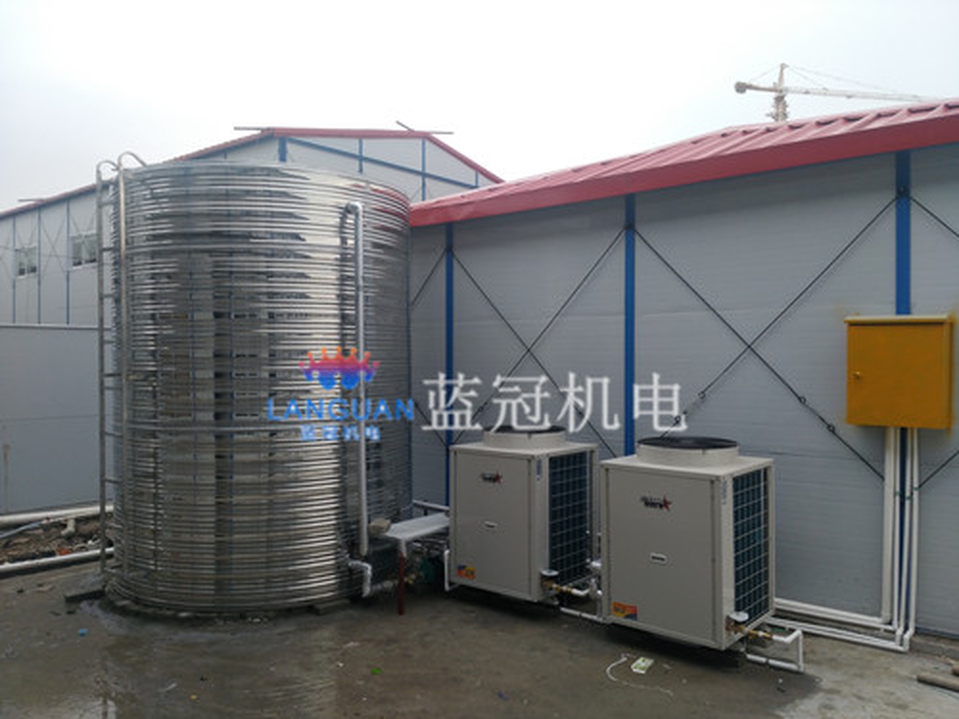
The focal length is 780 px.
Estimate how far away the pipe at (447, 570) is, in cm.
540.0
